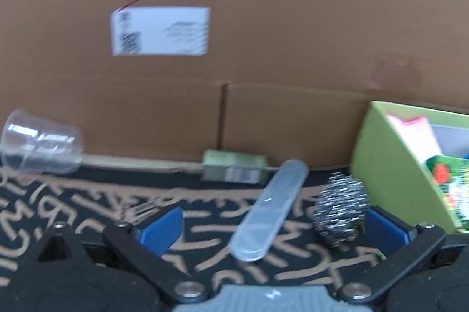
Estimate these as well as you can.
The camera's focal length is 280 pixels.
Swiping on a touchscreen showing this image from the small olive packet @ 233,166 straight over to the white label @ 160,31, would the swipe go right or left?
Options: left | right
Answer: left
From the camera's view, does putting your hand on the left side of the small olive packet @ 233,166 and pushing move the small olive packet @ 233,166 toward the white label @ 160,31?
Options: no | yes
Answer: no
